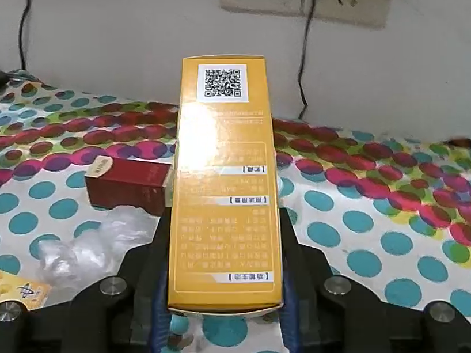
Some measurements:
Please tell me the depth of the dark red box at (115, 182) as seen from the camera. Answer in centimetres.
23.8
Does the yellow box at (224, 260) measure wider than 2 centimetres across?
Yes.
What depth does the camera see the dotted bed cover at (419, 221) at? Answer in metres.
0.239
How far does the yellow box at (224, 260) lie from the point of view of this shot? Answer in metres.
0.089
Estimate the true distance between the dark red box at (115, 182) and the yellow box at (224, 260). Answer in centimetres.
16.8
